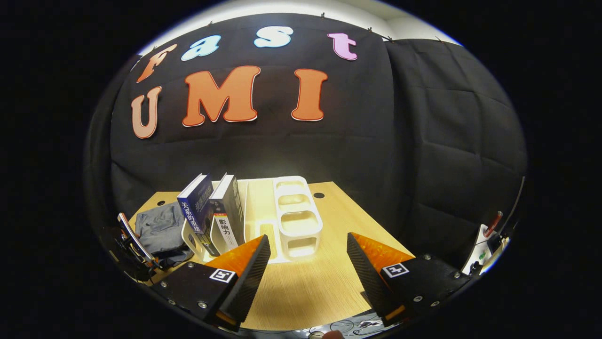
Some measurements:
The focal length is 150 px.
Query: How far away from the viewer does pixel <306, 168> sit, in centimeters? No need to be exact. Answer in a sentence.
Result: Measured from the camera, pixel <306, 168> is 78cm away.
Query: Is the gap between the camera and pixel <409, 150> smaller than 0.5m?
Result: No.
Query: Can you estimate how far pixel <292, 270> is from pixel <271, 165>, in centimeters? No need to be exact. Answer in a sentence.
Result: Taking depth into account, pixel <271, 165> and pixel <292, 270> are 54cm apart.
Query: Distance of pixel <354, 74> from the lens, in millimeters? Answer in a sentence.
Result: Pixel <354, 74> is at a depth of 575mm.
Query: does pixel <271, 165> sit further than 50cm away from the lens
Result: Yes.
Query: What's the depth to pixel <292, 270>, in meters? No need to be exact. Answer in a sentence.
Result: Along the camera's viewing axis, pixel <292, 270> is 0.31m out.
